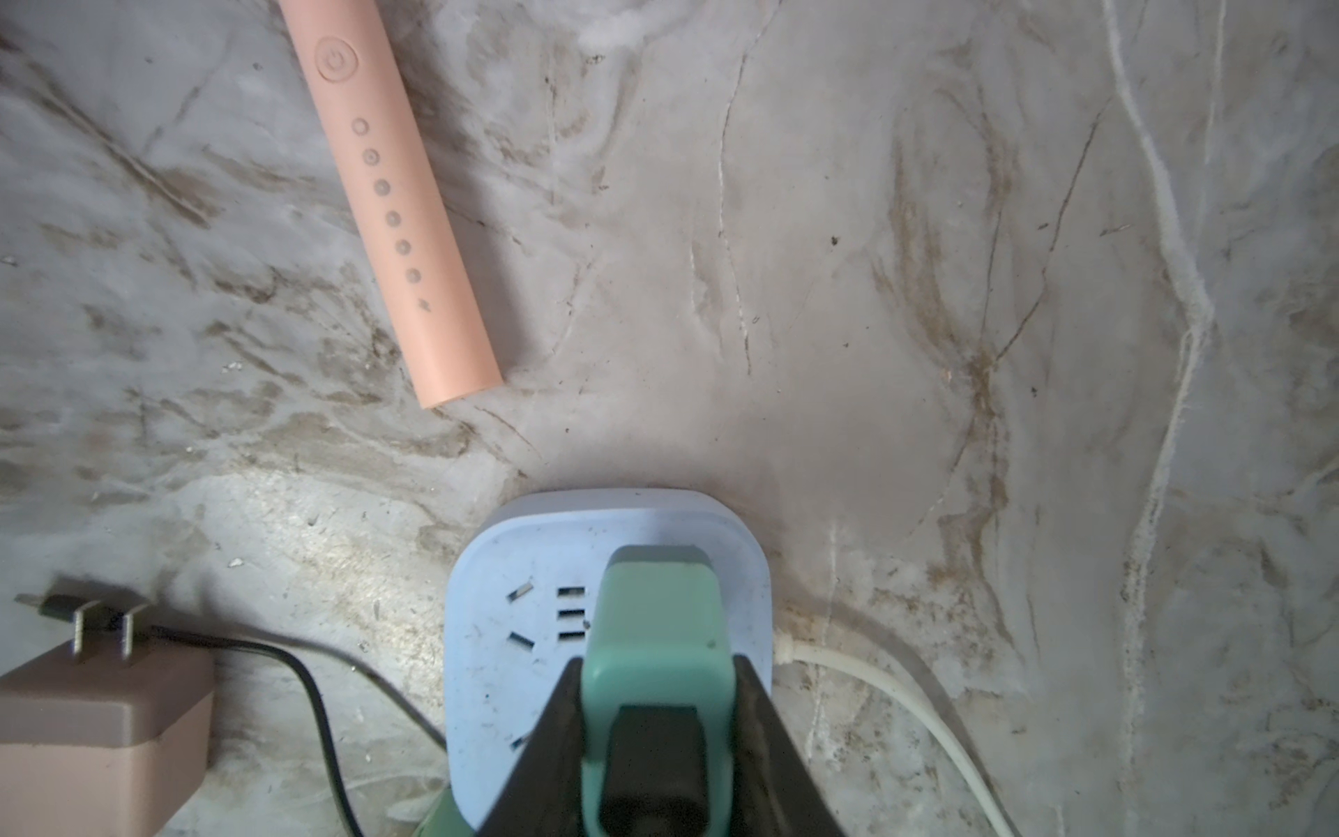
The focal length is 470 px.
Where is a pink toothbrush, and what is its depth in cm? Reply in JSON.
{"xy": [392, 204], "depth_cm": 12.8}
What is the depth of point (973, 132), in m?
0.17
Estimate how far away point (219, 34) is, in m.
0.14
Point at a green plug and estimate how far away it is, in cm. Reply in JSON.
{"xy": [651, 581], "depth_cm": 9.9}
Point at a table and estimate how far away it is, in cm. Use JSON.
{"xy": [870, 291], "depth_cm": 17.0}
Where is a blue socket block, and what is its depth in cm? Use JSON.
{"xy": [501, 581], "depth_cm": 13.2}
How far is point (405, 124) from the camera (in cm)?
13.1
